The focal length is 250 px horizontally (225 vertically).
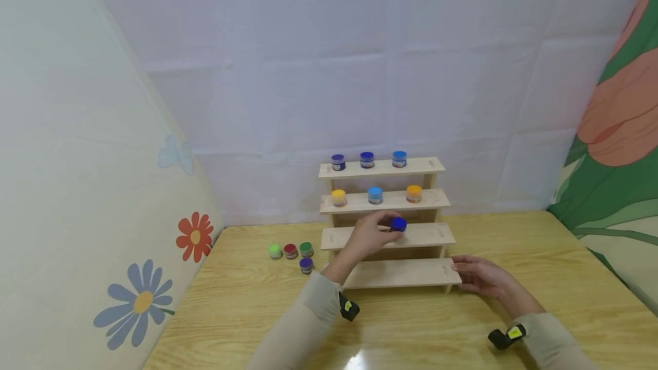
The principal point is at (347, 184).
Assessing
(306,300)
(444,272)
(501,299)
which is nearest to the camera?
(306,300)

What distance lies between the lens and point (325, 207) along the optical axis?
0.590 metres

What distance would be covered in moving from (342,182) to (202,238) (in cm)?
42.5

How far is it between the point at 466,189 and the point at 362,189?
0.960 ft

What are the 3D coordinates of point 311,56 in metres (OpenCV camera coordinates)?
(-0.072, -0.280, 0.494)

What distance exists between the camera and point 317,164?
2.109ft

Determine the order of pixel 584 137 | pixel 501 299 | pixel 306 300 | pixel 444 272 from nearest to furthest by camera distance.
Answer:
1. pixel 306 300
2. pixel 501 299
3. pixel 444 272
4. pixel 584 137

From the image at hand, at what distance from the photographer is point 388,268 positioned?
0.565 m

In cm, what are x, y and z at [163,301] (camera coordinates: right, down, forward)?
(-39.5, 27.2, 53.4)

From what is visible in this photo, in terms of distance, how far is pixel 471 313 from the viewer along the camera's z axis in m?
0.529

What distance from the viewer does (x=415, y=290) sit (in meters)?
0.566

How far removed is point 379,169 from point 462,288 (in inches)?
13.48

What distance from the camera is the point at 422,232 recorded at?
0.574 meters

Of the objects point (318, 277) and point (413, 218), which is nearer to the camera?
point (318, 277)

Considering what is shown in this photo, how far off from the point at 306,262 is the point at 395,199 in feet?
0.917

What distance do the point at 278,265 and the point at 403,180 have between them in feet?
1.382

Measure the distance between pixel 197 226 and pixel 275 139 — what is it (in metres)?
0.342

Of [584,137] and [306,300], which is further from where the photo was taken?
[584,137]

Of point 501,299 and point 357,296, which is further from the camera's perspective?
point 357,296

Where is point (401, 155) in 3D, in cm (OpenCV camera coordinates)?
(12.7, -8.1, 60.2)

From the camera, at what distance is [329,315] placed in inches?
15.68

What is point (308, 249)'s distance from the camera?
665mm

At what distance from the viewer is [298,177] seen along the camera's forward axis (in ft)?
2.205
